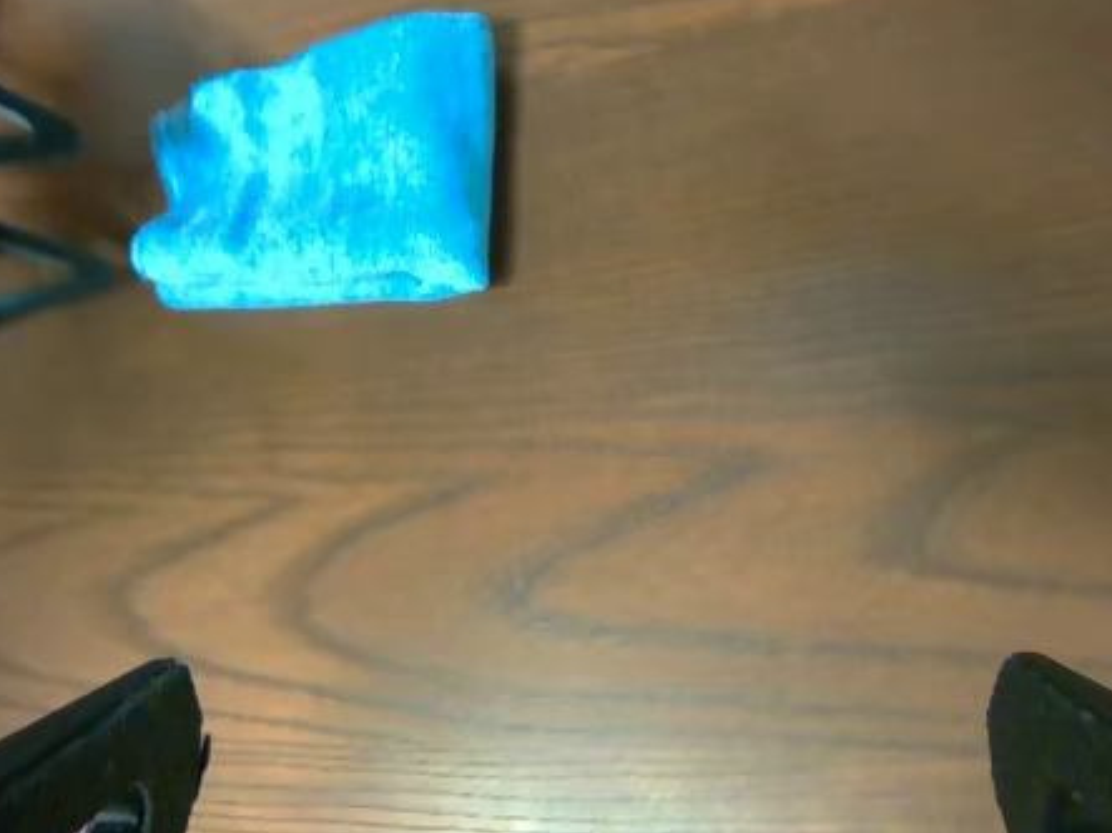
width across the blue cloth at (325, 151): 109 millimetres
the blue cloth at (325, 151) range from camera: 336 millimetres
